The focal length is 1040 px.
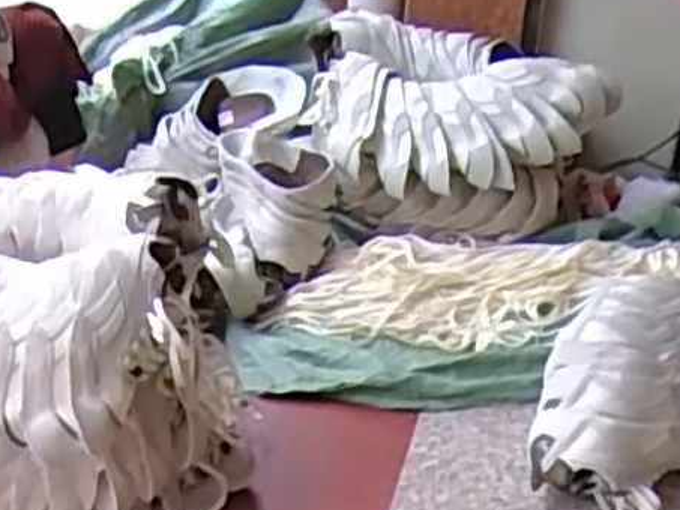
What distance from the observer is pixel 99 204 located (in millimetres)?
1150

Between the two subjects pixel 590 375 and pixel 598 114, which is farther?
pixel 598 114

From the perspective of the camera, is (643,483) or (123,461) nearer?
(123,461)

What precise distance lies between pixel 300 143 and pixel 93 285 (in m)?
0.807

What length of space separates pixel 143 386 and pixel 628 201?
95.7cm

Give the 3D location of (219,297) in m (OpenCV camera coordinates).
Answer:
(-0.183, 0.065, 1.585)

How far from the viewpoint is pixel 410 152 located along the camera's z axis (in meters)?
1.584

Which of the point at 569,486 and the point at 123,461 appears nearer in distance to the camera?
the point at 123,461

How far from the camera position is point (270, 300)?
1.562 meters

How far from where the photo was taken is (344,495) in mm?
1233

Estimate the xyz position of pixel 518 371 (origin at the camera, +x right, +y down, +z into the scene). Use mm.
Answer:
(238, 155, 1404)

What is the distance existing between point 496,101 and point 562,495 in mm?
606

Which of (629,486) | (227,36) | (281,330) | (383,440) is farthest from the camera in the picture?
(227,36)

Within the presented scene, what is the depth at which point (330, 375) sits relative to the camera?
1411mm

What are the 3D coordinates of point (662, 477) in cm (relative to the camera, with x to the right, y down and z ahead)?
(37.8, 26.1, 124.2)

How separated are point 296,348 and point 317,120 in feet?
1.317

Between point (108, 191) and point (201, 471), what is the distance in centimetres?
34.1

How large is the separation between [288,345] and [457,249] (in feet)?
0.976

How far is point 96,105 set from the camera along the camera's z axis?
6.506 feet

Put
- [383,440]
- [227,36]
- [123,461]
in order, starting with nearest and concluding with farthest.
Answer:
[123,461] < [383,440] < [227,36]

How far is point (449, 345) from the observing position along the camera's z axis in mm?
1480

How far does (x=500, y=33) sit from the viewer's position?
1.777 m

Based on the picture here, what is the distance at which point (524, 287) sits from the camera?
1.513 metres
